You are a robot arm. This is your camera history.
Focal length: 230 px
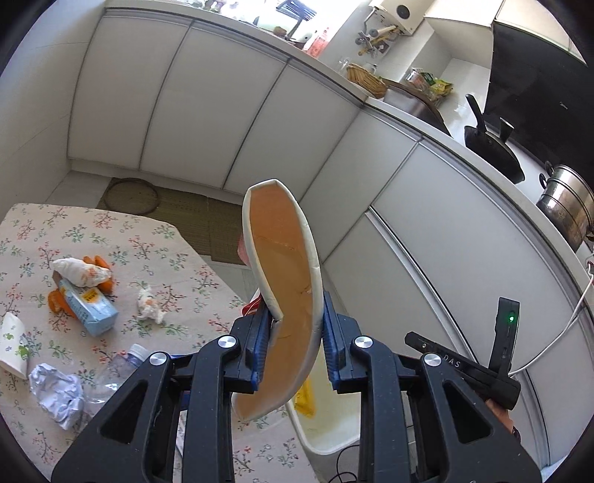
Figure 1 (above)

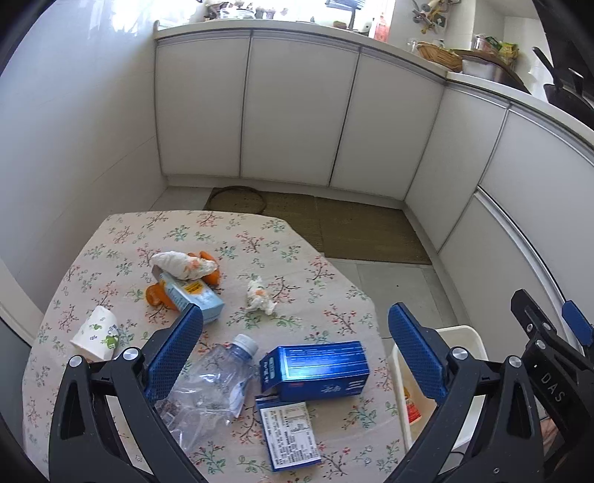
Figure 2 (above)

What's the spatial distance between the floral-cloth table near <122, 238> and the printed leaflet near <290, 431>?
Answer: 0.460 metres.
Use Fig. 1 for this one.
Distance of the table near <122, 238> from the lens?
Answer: 0.340 metres.
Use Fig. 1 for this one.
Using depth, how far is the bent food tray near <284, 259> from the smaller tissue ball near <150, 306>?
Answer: 0.277 metres.
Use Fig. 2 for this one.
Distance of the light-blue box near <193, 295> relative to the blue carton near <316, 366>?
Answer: 0.187 metres.
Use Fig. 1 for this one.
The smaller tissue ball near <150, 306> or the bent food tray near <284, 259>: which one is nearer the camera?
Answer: The bent food tray.
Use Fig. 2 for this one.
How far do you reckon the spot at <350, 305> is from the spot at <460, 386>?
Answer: 0.325 metres.
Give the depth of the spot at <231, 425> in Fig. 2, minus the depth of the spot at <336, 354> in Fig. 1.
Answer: 0.128 metres.
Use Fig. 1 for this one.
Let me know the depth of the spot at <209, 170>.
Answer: 0.904 metres.
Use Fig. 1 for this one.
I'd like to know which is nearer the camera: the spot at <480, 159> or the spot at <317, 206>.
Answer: The spot at <480, 159>.
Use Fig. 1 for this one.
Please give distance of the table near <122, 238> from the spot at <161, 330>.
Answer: 0.194 metres.
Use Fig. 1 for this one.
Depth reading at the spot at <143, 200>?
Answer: 0.781 metres.
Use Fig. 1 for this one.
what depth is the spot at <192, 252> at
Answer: 0.436 metres.
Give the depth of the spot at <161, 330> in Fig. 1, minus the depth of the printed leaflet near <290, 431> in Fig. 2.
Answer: 0.090 metres.
